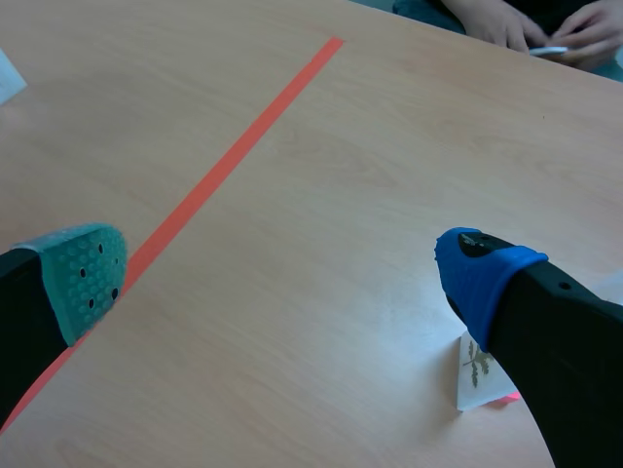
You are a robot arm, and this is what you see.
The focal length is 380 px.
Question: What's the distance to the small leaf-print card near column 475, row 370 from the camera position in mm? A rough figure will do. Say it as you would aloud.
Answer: Two hundred fifty-nine millimetres

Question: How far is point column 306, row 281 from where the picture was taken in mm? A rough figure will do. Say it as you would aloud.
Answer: Three hundred thirty-three millimetres

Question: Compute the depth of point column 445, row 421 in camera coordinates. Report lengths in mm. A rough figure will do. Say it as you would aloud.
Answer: Two hundred seventy-seven millimetres

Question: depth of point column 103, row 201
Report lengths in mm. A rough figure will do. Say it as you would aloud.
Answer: Three hundred seventy-one millimetres

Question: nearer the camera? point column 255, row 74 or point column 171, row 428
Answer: Point column 171, row 428

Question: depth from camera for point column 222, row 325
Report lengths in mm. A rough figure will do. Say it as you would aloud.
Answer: Three hundred eleven millimetres

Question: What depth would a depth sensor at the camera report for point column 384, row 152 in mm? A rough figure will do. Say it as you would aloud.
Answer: Four hundred twelve millimetres

